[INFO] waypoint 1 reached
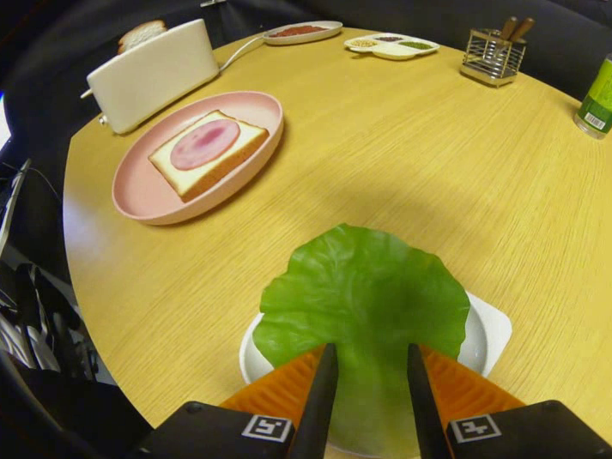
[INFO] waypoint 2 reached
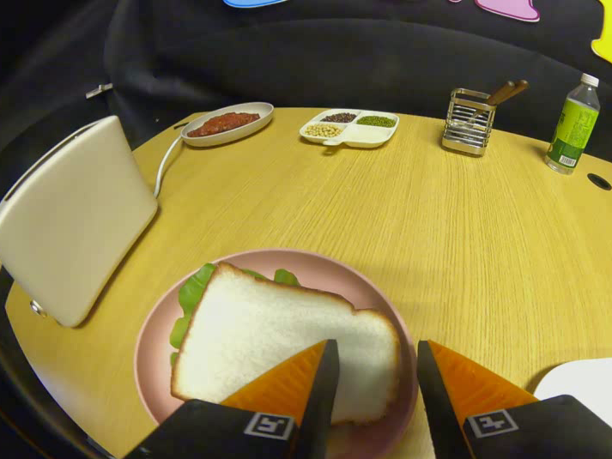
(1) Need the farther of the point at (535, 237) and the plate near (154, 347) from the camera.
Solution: Looks like the point at (535, 237).
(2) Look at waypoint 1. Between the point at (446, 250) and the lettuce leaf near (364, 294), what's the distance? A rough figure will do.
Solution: The distance is about 0.08 m.
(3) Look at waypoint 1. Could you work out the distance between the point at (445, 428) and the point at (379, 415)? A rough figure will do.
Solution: Close to 0.07 m.
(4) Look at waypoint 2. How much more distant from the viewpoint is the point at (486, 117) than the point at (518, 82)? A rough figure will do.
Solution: Depth difference is 0.11 m.
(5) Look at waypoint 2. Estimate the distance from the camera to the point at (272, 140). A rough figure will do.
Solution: 0.46 m, roughly.
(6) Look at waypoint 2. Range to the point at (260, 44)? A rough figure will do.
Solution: The point at (260, 44) sits about 0.53 m away.
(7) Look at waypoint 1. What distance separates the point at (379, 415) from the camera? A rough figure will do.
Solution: I'd estimate 0.11 m.
